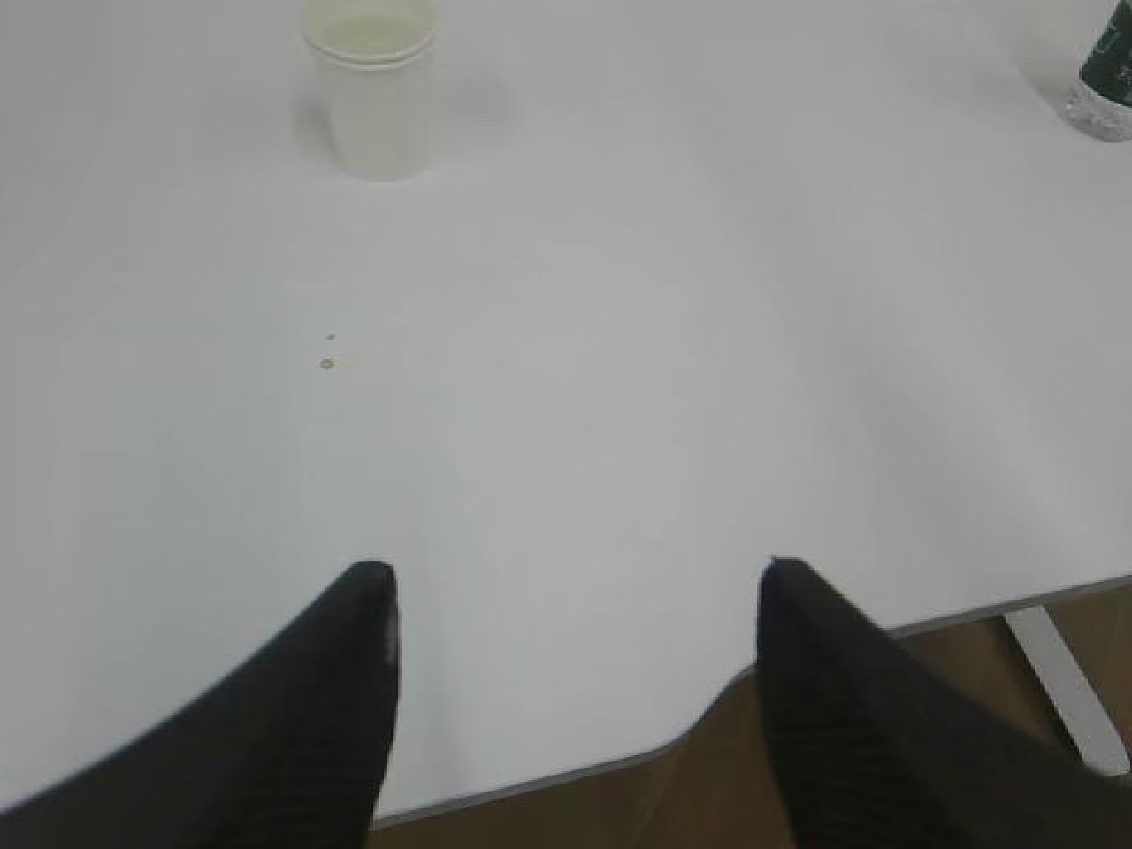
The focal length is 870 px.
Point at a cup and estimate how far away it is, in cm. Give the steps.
Location: (382, 133)
Edge pixels: (322, 91), (432, 91)
Apparent size = 432 - 322 = 110 px
Physical size: about 5.8 cm
Depth = focal length * physical size / apparent size = 870 * 5.8 / 110 = 45.9 cm
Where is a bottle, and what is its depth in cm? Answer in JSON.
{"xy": [1099, 105], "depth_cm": 60.0}
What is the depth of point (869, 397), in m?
0.453
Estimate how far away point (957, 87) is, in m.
0.637
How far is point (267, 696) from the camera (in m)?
0.084
